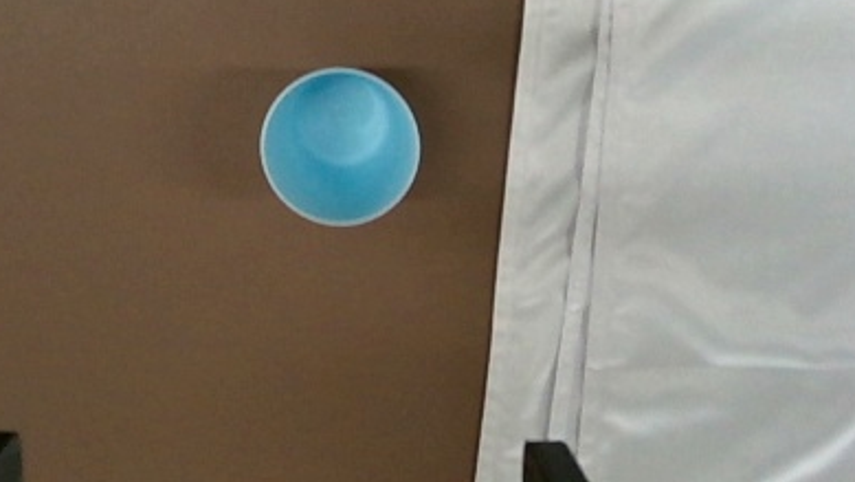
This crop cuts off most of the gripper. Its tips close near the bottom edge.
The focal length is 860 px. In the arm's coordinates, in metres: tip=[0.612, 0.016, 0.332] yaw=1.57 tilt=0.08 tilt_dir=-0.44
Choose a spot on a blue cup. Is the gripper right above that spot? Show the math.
Blue cup: at (339, 144)
Spot straight below the gripper: (329, 176)
Gap right in the image: about 0.005 m
Gap up in the image: about 0.016 m
Image right, in the arm's axes = (cos(yaw), sin(yaw)) = (cos(1.57), sin(1.57)) = (0.001, 1.000)
Image up, in the arm's axes = (-sin(yaw), cos(yaw)) = (-1.000, 0.001)
Move = gap right * image right + gap up * image up = 0.005 * (0.001, 1.000) + 0.016 * (-1.000, 0.001) = (-0.016, 0.005) m
New position = tip + move = (0.612, 0.016) + (-0.016, 0.005) = (0.596, 0.021) m
Distance to move = sqrt((-0.016)^2 + 0.005^2) = 0.017 m
Lined up (within 0.02 m)? 0.017 < 0.02, so yes
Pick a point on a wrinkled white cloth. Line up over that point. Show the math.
Wrinkled white cloth: at (805, 170)
Spot straight below the gripper: (329, 176)
Gap right in the image: about 0.273 m
Gap up in the image: about -0.005 m
Image right, in the arm's axes = (cos(yaw), sin(yaw)) = (cos(1.57), sin(1.57)) = (0.001, 1.000)
Image up, in the arm's axes = (-sin(yaw), cos(yaw)) = (-1.000, 0.001)
Move = gap right * image right + gap up * image up = 0.273 * (0.001, 1.000) + (-0.005) * (-1.000, 0.001) = (0.005, 0.273) m
New position = tip + move = (0.612, 0.016) + (0.005, 0.273) = (0.617, 0.289) m
Distance to move = sqrt(0.005^2 + 0.273^2) = 0.273 m
Lined up before moving (within 0.02 m)? 0.273 >= 0.02, so no
